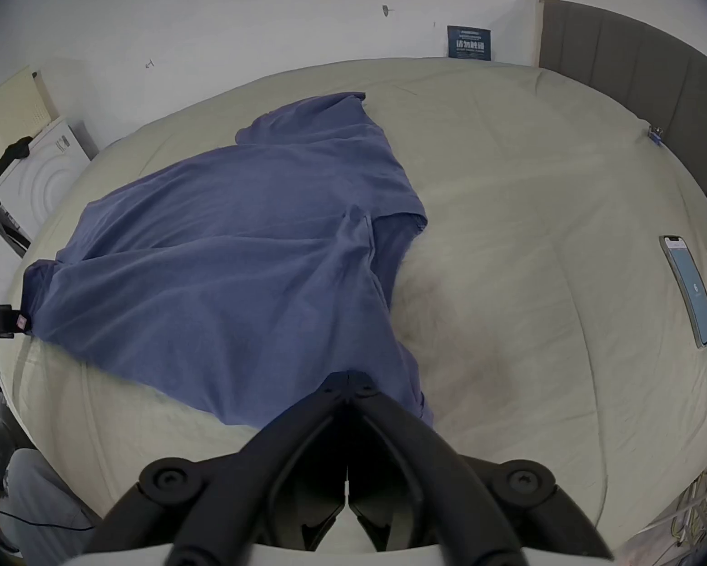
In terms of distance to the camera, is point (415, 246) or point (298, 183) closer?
point (415, 246)

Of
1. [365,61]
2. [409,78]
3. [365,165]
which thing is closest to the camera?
[365,165]

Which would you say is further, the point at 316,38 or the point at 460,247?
the point at 316,38

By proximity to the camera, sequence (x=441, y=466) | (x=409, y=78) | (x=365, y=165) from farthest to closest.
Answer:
(x=409, y=78) → (x=365, y=165) → (x=441, y=466)

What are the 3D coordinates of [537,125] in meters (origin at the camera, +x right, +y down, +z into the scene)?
(0.283, -0.233, 0.277)

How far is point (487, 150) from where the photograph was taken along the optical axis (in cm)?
25.3

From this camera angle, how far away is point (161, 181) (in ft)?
0.996

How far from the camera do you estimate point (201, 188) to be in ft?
0.921

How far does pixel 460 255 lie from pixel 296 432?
6.59 inches

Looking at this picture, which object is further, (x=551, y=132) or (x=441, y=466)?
(x=551, y=132)

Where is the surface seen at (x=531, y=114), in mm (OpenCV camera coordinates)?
(299, -272, 298)

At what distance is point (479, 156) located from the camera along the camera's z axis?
0.248 m

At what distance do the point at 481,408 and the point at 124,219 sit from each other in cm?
46.4

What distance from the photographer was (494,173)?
0.754ft

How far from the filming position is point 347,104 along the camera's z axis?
1.013ft

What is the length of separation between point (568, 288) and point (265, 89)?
0.766m

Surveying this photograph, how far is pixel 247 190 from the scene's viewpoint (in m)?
0.259

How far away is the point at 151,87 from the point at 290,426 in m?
1.383

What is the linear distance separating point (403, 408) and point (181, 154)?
534 millimetres

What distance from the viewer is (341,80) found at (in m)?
0.474

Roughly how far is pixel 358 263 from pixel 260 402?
0.370ft

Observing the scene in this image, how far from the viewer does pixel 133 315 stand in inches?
6.92

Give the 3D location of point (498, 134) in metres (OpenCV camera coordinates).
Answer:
(0.195, -0.194, 0.271)
